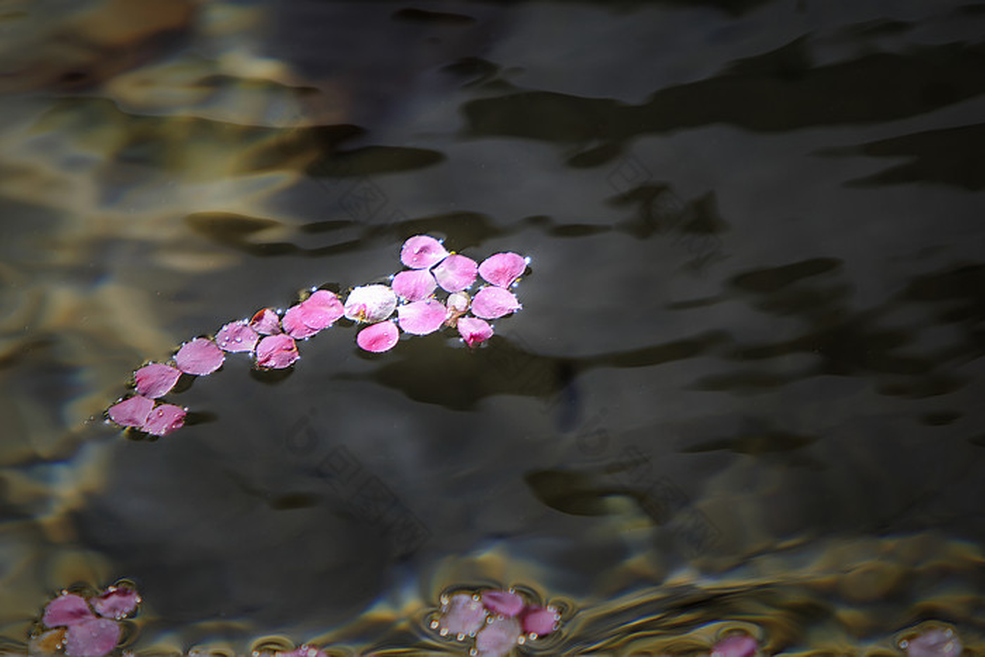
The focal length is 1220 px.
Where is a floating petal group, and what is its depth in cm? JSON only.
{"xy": [324, 308], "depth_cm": 34.4}
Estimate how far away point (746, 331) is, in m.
0.343
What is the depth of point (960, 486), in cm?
33.4
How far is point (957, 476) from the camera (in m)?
0.334
